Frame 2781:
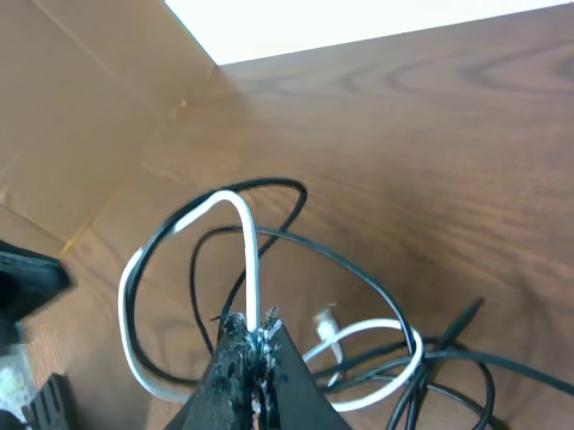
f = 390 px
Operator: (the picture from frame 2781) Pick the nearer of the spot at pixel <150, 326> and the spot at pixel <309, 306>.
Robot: The spot at pixel <309, 306>
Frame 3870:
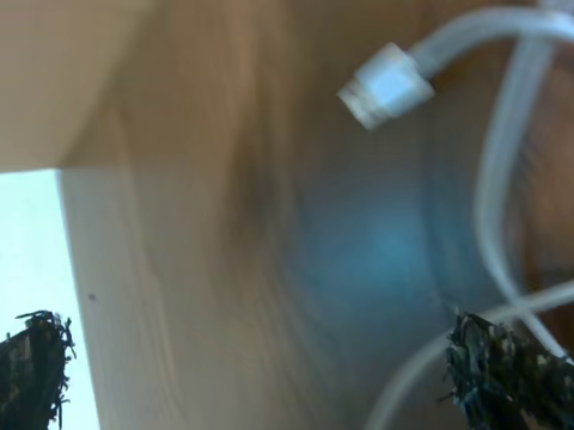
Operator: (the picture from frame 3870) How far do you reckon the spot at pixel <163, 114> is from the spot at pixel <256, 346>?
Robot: 15.9 centimeters
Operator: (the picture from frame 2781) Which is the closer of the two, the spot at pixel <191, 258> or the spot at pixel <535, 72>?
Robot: The spot at pixel <535, 72>
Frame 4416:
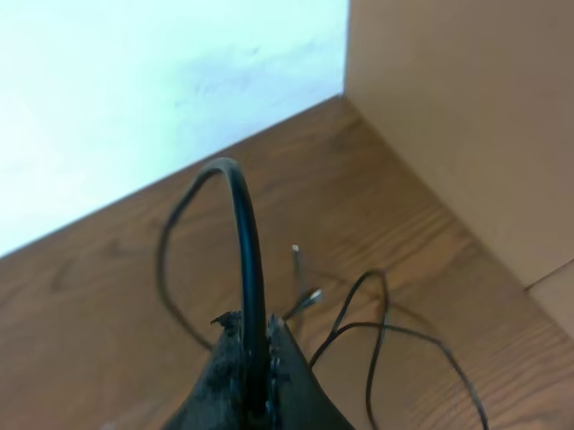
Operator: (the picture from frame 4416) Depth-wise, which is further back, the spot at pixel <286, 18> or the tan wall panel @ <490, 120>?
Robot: The spot at pixel <286, 18>
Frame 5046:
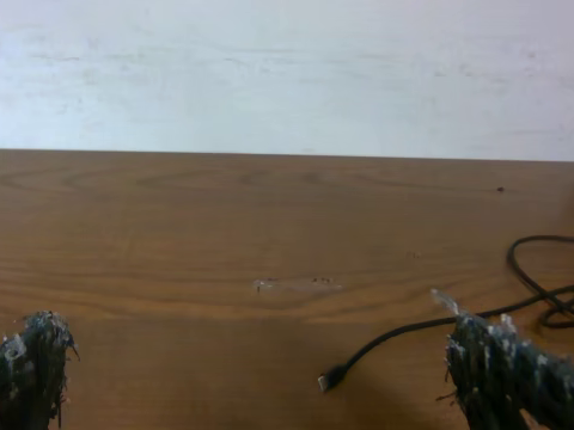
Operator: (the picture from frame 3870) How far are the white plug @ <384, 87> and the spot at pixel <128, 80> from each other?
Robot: 23.6 centimeters
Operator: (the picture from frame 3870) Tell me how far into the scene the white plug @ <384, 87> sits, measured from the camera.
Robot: 12.6 centimeters
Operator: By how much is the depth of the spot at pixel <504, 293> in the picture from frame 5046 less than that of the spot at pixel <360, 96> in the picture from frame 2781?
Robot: 19.8 centimeters
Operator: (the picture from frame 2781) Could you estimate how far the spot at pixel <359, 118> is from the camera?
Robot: 55.0 centimeters
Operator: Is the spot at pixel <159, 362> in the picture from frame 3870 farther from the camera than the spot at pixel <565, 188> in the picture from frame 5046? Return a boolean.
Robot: False
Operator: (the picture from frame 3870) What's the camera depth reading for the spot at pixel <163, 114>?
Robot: 25.1 centimeters
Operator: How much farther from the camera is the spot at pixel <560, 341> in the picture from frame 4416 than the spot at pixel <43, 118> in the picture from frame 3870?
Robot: 10.4 centimeters
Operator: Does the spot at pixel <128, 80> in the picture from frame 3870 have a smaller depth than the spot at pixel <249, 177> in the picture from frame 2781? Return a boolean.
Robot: True
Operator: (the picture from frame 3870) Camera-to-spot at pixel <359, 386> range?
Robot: 15.2 centimeters
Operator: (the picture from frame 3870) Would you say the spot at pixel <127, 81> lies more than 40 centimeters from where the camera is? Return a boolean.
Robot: False
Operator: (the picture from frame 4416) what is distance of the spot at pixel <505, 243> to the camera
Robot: 51.3 centimeters
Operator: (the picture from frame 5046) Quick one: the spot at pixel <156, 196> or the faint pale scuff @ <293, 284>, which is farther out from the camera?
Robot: The spot at pixel <156, 196>
